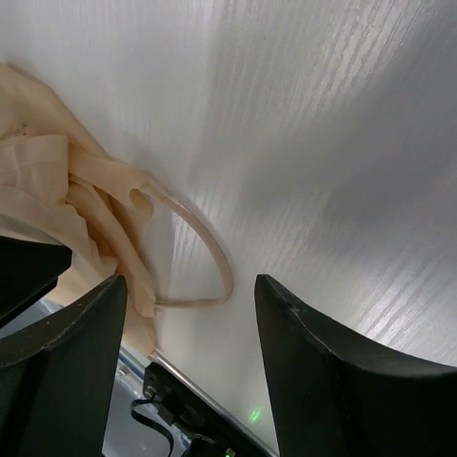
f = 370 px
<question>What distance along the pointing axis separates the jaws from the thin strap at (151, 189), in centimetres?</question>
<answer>6.9</answer>
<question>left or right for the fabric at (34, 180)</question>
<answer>left</answer>
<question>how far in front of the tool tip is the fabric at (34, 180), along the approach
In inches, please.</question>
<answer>3.3</answer>
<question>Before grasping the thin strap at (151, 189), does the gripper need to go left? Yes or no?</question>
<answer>Yes</answer>
